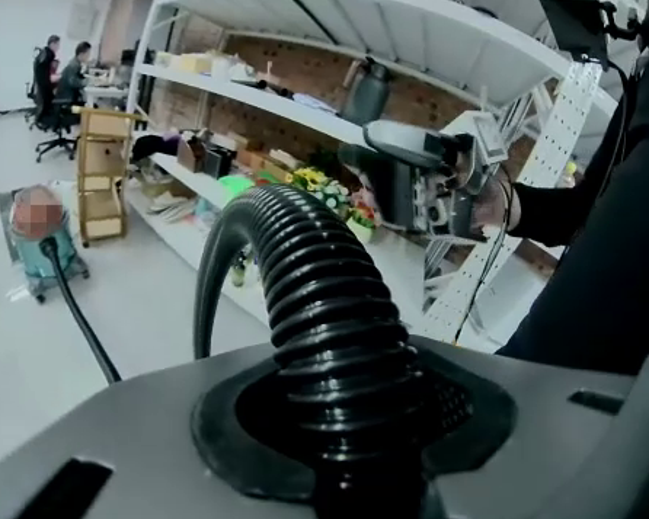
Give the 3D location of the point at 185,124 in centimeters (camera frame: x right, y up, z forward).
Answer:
(-132.9, 119.6, 166.8)

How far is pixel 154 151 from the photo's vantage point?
999 mm

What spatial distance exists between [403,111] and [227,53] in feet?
4.79

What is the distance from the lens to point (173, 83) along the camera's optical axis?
1.54 meters

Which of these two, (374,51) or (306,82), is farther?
(306,82)

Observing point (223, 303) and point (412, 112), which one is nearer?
point (412, 112)

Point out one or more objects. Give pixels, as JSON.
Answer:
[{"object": "ribbed hose", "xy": [322, 308]}, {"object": "vacuum cleaner", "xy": [37, 231]}]

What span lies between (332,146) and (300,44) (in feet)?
2.38

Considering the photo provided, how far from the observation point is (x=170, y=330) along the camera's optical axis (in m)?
0.95

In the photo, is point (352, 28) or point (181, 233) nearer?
point (352, 28)

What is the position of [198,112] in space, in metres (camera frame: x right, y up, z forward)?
(-1.073, 1.158, 1.469)

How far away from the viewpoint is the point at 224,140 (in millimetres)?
1228

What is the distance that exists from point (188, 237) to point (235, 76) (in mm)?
902

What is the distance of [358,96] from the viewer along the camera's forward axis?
0.57 metres

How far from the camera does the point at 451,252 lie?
1.07m

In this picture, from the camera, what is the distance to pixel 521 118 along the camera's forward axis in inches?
24.89

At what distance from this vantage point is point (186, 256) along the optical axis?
1.15 m

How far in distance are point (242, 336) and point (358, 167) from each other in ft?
3.55
